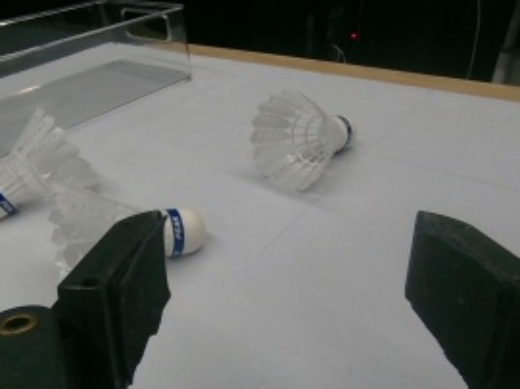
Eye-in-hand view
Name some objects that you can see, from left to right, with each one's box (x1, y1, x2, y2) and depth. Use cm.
- white shuttlecock: [50, 190, 205, 274], 19.0 cm
- white shuttlecock: [251, 90, 355, 190], 28.3 cm

